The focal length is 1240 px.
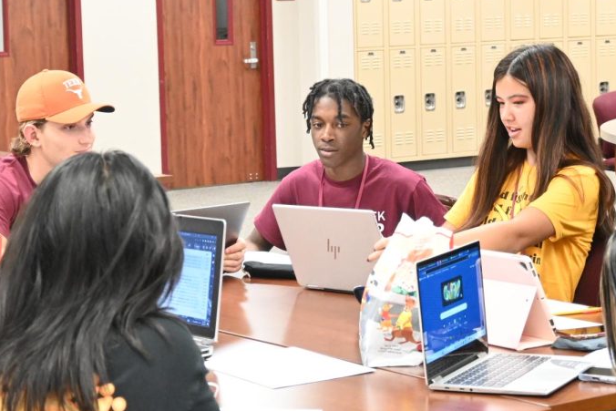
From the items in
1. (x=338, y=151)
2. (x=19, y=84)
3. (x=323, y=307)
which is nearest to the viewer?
(x=323, y=307)

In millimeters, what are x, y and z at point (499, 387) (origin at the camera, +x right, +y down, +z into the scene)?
(358, 341, 2362)

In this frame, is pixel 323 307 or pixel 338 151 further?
pixel 338 151

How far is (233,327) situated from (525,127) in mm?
1012

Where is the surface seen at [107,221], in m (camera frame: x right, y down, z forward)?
(-0.28, 0.02, 1.72)

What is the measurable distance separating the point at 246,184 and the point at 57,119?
683 cm

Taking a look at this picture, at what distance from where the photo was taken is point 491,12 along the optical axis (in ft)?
35.9

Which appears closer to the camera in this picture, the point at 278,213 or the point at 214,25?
the point at 278,213

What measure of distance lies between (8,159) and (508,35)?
26.6 ft

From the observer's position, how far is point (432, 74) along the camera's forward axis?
10749 mm

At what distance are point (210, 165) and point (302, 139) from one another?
807mm

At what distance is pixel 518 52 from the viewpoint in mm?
3515

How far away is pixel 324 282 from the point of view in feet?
11.2

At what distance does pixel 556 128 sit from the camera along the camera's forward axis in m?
3.39

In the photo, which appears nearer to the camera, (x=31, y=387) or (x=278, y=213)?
(x=31, y=387)

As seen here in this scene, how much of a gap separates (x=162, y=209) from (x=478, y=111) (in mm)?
9495

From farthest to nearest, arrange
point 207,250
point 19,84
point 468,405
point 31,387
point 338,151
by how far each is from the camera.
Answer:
point 19,84, point 338,151, point 207,250, point 468,405, point 31,387

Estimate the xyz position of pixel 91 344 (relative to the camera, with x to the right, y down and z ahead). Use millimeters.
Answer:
(-292, 187, 1661)

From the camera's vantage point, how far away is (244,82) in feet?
33.3

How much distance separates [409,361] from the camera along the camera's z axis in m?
2.60

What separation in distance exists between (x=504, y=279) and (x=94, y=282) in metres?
1.26

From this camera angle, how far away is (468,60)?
1092 centimetres

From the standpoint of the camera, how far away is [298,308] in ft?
10.5
